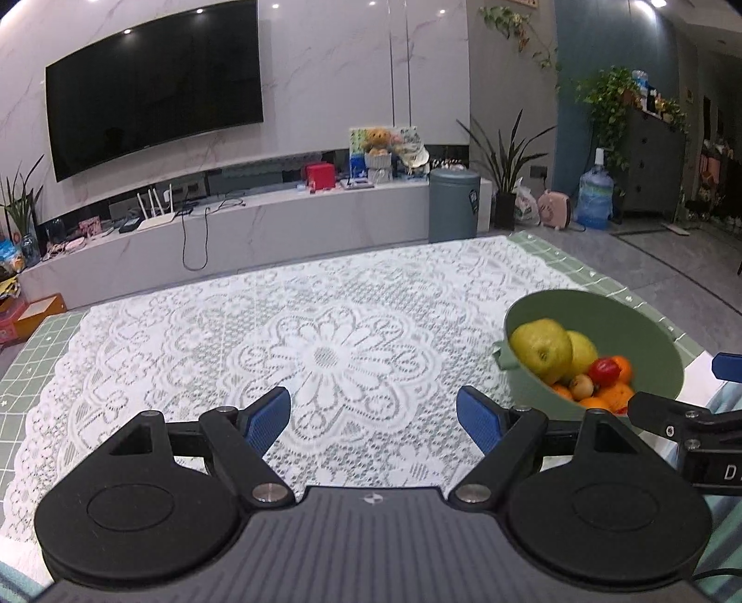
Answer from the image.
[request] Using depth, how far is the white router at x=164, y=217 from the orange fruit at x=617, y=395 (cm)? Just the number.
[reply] 181.7
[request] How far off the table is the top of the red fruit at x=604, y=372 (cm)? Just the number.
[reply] 5.8
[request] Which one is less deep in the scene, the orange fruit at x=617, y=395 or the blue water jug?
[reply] orange fruit
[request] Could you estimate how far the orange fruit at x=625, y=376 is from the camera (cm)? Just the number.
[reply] 28.6
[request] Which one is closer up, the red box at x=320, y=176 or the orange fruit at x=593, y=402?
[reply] orange fruit
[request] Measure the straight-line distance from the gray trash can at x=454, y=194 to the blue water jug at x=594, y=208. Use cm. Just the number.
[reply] 129.1
